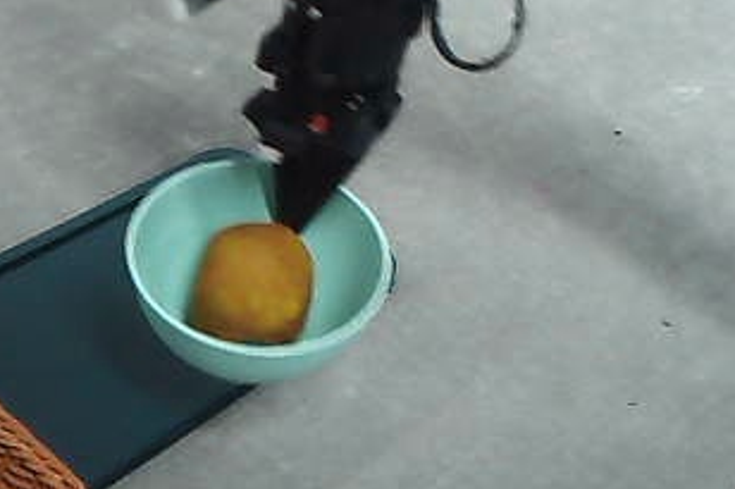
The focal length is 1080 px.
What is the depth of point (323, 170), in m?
0.541
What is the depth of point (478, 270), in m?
0.664
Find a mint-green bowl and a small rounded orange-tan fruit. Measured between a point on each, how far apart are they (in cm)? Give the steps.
Mint-green bowl: pixel (204, 199), depth ≈ 57.3 cm
Small rounded orange-tan fruit: pixel (256, 270), depth ≈ 54.4 cm
Offset in the image plane ≈ 4.8 cm
Depth offset = 57.3 - 54.4 = 2.9 cm
Total distance = √(offset in the image plane² + depth offset²) = √(4.8² + 2.9²) = 5.6 cm
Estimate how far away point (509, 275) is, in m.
0.665
